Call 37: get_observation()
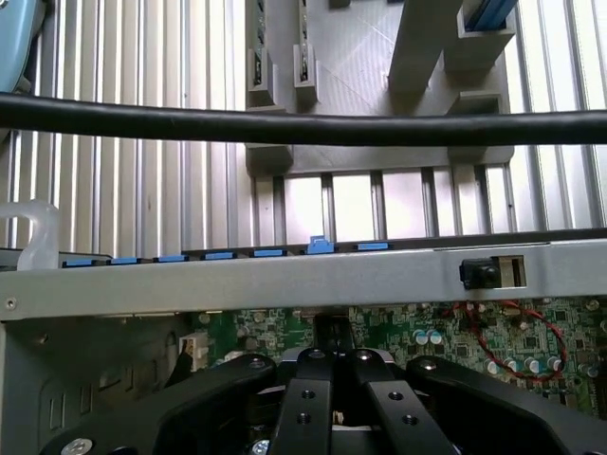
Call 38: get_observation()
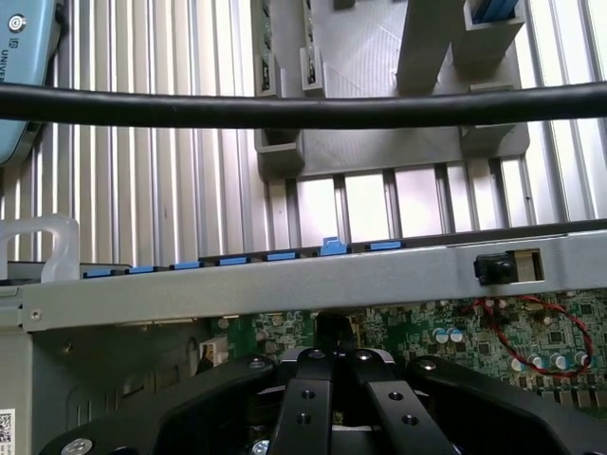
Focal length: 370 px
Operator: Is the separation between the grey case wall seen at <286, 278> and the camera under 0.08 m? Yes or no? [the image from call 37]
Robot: no
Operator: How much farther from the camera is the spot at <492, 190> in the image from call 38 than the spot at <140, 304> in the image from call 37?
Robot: 0.156 m
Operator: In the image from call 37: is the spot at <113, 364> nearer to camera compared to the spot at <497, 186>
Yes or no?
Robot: yes
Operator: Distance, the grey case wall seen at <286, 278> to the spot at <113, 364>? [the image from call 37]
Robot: 0.136 m
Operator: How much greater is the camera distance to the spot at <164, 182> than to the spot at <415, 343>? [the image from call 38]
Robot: 0.068 m
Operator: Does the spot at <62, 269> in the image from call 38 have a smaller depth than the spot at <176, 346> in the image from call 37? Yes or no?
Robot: yes
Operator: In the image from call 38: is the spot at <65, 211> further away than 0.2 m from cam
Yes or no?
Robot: yes
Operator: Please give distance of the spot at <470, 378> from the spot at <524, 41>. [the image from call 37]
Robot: 0.308 m
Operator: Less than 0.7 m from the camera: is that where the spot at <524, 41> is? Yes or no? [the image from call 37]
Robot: yes
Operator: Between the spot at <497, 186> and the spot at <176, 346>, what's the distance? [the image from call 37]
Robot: 0.273 m
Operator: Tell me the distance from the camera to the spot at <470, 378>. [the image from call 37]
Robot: 0.099 m
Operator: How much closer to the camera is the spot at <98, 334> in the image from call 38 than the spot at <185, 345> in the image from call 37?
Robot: 0.077 m
